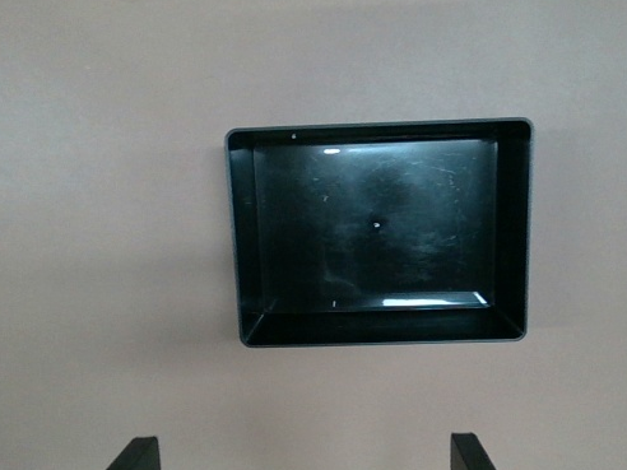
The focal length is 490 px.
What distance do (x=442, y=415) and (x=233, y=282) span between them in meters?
0.34

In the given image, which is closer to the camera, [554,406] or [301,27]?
[301,27]

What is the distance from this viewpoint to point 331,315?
0.63m

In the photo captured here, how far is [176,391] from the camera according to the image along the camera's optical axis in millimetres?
678

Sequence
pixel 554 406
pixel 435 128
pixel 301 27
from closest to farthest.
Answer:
pixel 435 128, pixel 301 27, pixel 554 406

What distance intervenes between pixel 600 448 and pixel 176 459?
0.59m

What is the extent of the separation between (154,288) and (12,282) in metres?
0.19

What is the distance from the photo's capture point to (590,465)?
646mm

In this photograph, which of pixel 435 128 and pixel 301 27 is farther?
pixel 301 27

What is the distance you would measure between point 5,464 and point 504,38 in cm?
88.6

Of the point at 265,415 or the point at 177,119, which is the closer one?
the point at 177,119

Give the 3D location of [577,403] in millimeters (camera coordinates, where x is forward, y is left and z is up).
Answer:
(636, -358, -228)

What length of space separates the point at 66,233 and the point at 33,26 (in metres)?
0.25

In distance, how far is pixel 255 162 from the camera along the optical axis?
62.6 cm

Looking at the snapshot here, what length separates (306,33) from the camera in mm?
599

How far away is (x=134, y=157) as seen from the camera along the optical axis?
636mm

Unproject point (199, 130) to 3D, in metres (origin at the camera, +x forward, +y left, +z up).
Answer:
(0.626, 0.140, 0.129)

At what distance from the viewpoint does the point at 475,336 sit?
540mm

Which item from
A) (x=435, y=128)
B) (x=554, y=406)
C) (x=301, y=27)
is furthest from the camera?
(x=554, y=406)

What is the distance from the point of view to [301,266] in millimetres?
641

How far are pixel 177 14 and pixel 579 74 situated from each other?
484mm

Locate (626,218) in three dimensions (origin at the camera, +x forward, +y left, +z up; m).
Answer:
(0.598, -0.393, 0.021)

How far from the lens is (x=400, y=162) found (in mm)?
612
